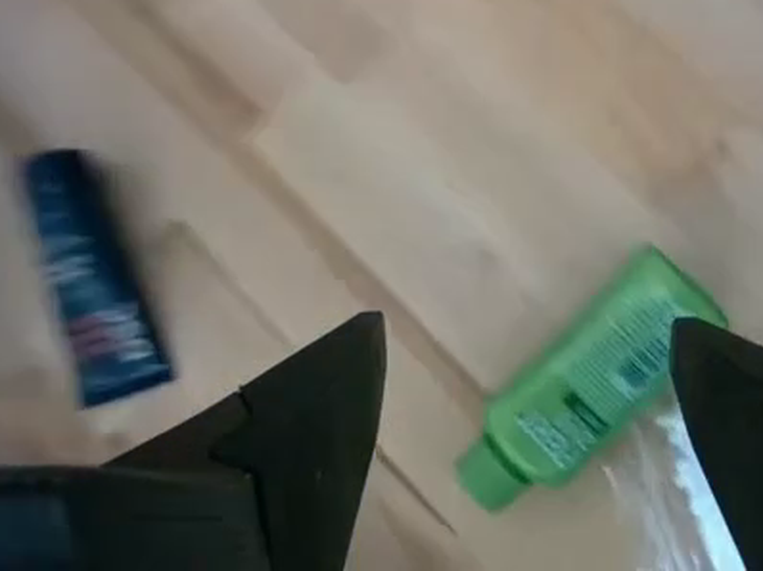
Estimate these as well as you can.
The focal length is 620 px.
Query: Report the distance the green tube at (591, 382) lies ahead of the fingertips along the gripper's heading.
Result: 2.6 inches
Query: Give me the side offset to the green tube at (591, 382), measured from the fingertips.
Result: right 1.0 inches
Query: How big a vertical shift, in the tool frame, aims the gripper at the green tube at (591, 382)?
Result: down 2.0 inches
